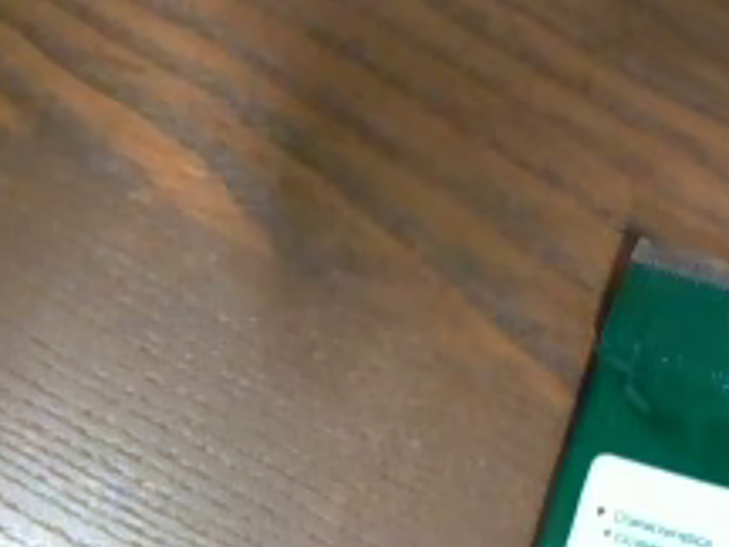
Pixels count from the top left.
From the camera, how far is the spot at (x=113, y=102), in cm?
About 23.3 centimeters.
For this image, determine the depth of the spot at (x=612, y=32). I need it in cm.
About 24.1 centimeters.
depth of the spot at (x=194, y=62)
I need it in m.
About 0.234 meters.
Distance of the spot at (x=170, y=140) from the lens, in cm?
About 23.3 centimeters.
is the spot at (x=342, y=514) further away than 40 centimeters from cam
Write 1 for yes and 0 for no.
0
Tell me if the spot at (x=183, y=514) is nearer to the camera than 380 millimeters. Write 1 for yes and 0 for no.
1
